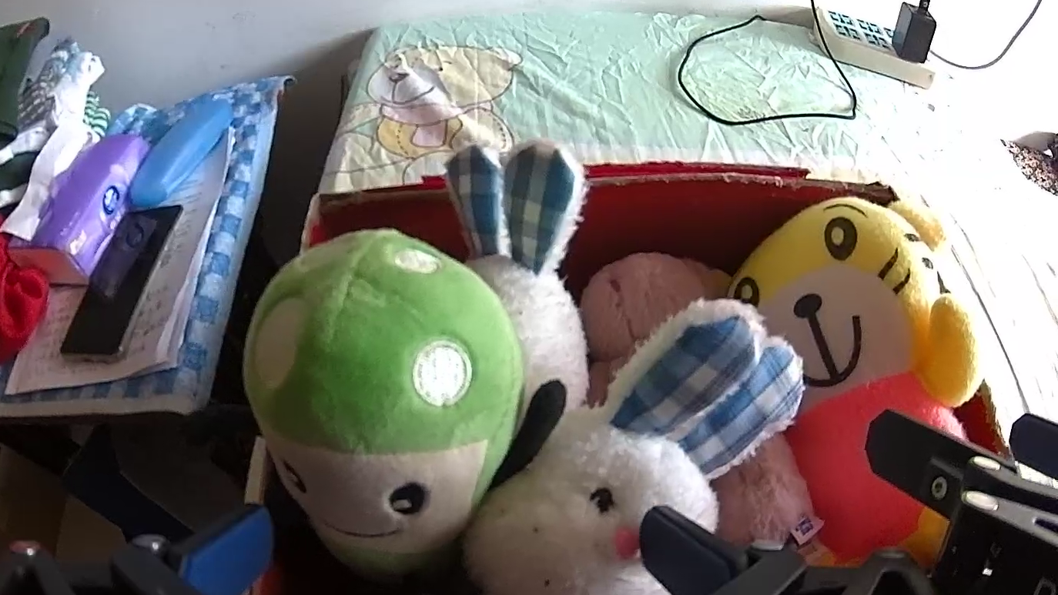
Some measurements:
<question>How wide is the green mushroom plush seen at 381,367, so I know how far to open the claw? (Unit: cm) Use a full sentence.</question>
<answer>The green mushroom plush seen at 381,367 has a width of 7.3 cm.</answer>
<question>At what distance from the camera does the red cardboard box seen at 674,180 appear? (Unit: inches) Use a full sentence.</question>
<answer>Relative to the camera, the red cardboard box seen at 674,180 sits at a depth of 9.3 in.</answer>
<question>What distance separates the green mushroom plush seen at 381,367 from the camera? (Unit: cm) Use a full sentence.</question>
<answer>From the lens, the green mushroom plush seen at 381,367 is about 12.9 cm away.</answer>
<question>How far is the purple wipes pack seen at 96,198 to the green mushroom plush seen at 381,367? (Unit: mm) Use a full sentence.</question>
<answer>The 3D distance between the purple wipes pack seen at 96,198 and the green mushroom plush seen at 381,367 comes to 467 mm.</answer>
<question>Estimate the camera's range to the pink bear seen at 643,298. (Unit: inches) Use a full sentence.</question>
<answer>The pink bear seen at 643,298 is at a depth of 9.4 in.</answer>
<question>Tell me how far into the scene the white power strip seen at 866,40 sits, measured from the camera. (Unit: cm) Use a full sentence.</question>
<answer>Seen from the camera, the white power strip seen at 866,40 lies at a depth of 46.8 cm.</answer>
